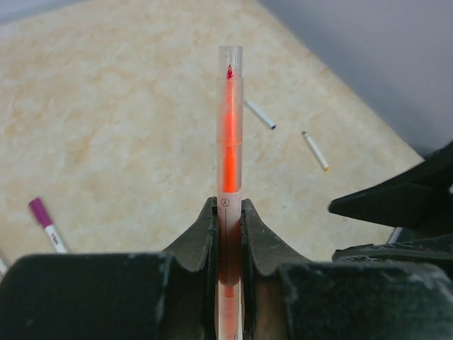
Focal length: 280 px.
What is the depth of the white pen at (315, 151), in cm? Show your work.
Real span: about 8.8 cm
Edge pixels: (303, 131), (327, 170)
Apparent span = sqrt((327 - 303)^2 + (170 - 131)^2) = 46 px
Depth = focal length * real span / apparent span = 280 * 8.8 / 46 = 53.6 cm
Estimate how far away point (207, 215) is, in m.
0.12
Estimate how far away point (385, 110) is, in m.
0.65
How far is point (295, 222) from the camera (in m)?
0.46
